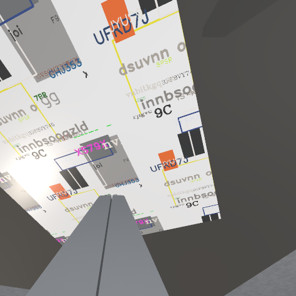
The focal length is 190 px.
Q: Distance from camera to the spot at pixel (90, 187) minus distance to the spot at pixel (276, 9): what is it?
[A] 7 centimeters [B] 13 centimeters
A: [A]
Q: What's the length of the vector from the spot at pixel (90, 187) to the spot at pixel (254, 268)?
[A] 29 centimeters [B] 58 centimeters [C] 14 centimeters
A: [A]
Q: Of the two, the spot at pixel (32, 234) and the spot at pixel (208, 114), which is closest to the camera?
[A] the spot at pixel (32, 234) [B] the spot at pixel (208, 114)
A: [B]
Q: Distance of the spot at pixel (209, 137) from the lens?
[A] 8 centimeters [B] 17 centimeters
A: [B]
